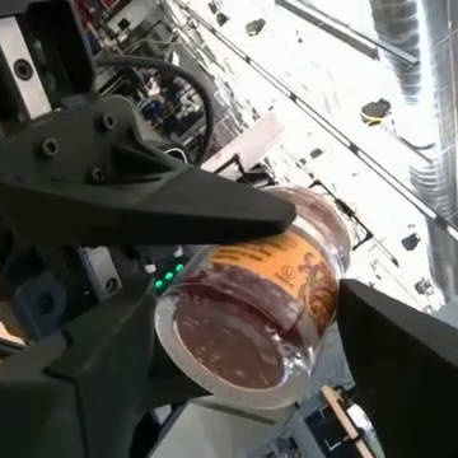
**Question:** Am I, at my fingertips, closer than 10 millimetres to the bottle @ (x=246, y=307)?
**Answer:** No.

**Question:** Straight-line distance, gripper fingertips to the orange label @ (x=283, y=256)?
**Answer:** I'd put it at 1.8 centimetres.

